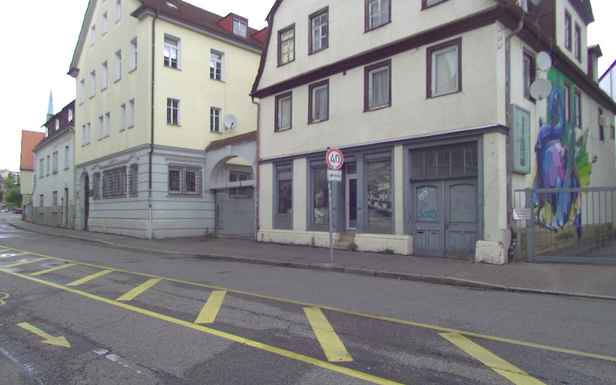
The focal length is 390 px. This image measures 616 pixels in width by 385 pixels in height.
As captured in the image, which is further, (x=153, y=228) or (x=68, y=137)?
(x=68, y=137)

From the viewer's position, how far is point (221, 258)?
12636 millimetres

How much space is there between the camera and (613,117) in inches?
855

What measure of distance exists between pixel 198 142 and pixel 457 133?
43.9 ft

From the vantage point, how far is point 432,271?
970 cm

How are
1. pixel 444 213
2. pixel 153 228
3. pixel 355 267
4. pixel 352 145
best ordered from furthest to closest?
pixel 153 228
pixel 352 145
pixel 444 213
pixel 355 267

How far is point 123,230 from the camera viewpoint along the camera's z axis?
20024mm

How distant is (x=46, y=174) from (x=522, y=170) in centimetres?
3652

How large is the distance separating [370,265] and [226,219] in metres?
12.8

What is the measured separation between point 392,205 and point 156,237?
1160 cm

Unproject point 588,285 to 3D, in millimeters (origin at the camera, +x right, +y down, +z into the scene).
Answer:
(5514, 1805, 8116)

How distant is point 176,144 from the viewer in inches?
766

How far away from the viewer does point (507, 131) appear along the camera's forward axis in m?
11.3

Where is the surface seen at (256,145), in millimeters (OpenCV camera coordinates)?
(-2378, -2092, 17932)

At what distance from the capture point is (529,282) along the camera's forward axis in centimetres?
857

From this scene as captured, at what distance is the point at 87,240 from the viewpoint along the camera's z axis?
60.8ft

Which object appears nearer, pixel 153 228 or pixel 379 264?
pixel 379 264

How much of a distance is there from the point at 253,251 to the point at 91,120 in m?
16.9

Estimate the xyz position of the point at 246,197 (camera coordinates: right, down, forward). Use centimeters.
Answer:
(-307, 25, 1909)

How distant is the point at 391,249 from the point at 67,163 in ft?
87.6

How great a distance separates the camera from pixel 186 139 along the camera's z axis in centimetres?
1986

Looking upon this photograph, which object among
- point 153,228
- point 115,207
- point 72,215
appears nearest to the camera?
point 153,228

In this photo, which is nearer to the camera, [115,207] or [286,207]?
[286,207]
